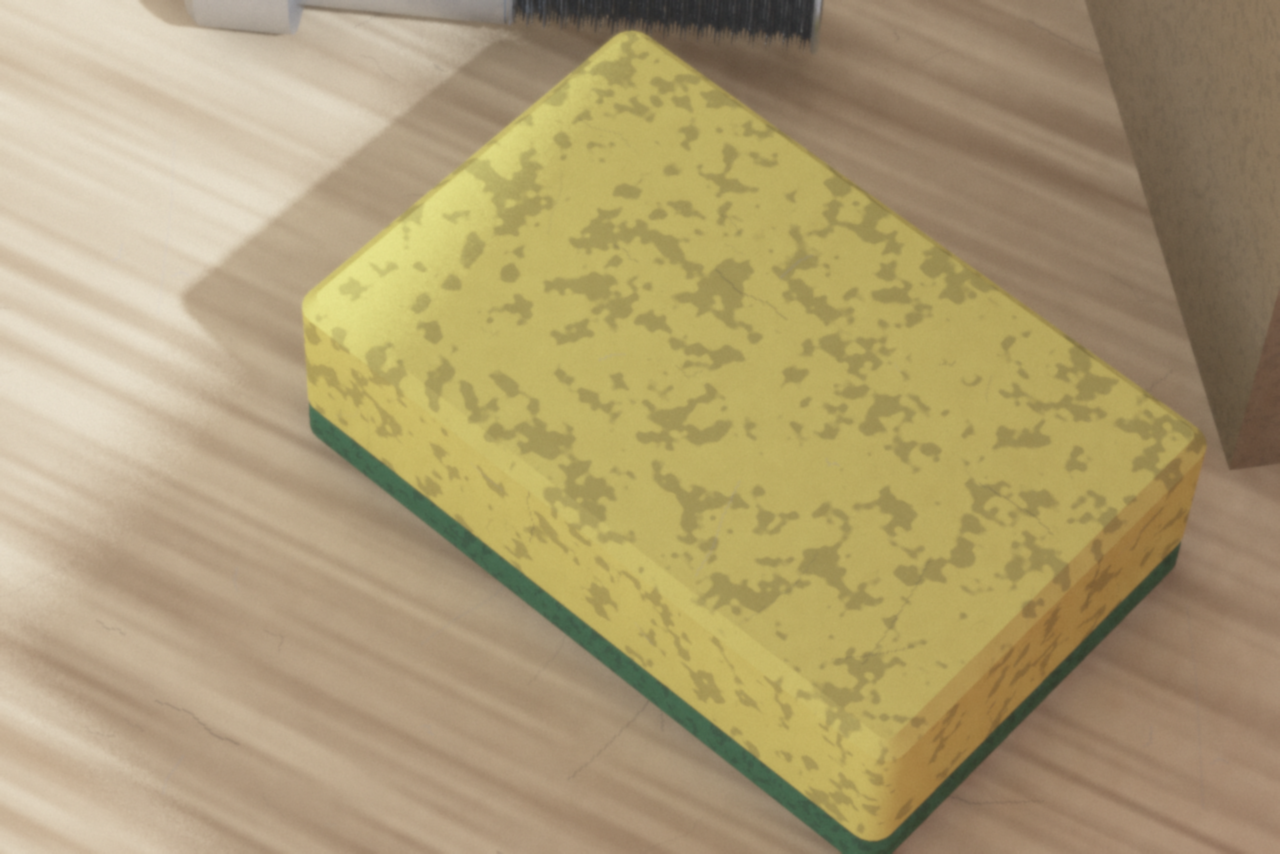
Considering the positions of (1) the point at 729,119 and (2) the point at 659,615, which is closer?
(2) the point at 659,615

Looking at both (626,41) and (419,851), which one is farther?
(626,41)

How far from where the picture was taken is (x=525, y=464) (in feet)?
1.728

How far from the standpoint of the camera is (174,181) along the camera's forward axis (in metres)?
0.590

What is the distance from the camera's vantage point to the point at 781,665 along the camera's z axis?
1.677ft

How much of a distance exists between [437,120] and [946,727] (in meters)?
0.137

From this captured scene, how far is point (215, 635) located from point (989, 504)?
0.350 ft

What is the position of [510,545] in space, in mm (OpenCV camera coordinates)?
(-17, 16, 542)

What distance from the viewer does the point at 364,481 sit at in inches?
22.10

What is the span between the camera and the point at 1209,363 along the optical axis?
0.570 m

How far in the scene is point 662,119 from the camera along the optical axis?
22.04 inches

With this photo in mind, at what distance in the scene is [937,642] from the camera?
0.513 metres

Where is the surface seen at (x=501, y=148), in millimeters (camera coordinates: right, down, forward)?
(-19, -38, 556)

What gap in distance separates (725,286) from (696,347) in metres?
0.011

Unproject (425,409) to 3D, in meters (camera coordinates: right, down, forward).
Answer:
(-0.028, -0.002, 0.533)

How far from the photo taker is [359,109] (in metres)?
0.599

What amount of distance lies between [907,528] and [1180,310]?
79 millimetres

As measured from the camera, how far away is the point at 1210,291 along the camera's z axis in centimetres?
56.5

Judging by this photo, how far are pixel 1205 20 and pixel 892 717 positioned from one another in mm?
111

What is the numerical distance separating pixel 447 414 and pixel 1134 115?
0.408ft
